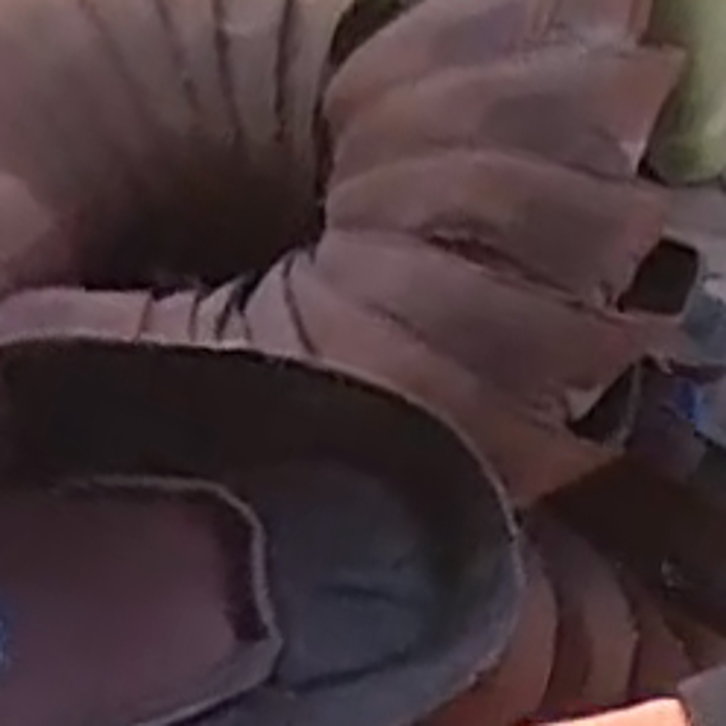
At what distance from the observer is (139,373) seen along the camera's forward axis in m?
0.52

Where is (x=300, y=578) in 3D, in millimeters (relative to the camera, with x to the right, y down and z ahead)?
(-20, 68, 533)

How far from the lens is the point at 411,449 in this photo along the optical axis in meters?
0.54

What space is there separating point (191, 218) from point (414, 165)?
116 mm

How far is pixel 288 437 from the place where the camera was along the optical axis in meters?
0.53

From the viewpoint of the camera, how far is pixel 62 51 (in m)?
0.78

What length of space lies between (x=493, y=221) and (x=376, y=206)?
0.05 metres

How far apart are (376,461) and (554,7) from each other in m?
0.35

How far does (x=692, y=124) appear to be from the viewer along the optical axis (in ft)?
4.07

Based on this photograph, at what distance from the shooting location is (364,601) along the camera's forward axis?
53.5cm

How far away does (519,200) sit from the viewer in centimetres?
74.8

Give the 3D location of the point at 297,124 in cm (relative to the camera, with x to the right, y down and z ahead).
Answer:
(-3.1, -11.3, 83.3)

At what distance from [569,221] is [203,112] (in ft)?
0.60

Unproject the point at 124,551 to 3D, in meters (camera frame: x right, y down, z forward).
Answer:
(-0.074, 0.059, 0.525)

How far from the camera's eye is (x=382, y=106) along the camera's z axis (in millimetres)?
795

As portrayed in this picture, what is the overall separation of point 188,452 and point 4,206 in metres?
0.24

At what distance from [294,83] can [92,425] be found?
358 millimetres

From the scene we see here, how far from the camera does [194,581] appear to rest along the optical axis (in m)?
0.52
